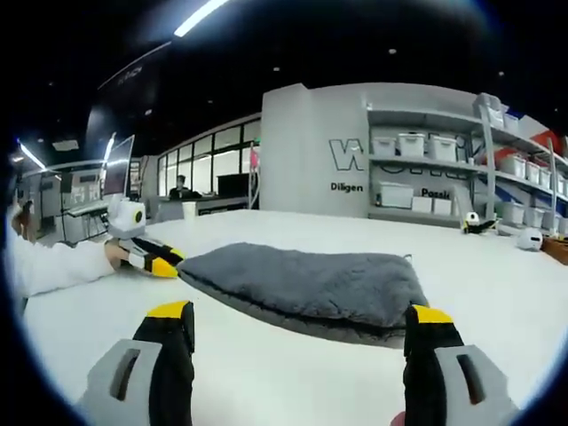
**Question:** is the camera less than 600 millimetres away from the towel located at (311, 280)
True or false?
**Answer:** true

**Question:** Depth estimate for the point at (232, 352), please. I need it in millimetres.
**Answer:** 137 millimetres

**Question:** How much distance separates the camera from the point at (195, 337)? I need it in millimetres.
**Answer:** 147 millimetres

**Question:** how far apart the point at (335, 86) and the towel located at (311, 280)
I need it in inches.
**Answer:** 119.7 inches

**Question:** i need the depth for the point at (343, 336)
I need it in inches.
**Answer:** 6.4 inches

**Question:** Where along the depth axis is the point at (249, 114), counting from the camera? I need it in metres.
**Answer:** 3.515 metres

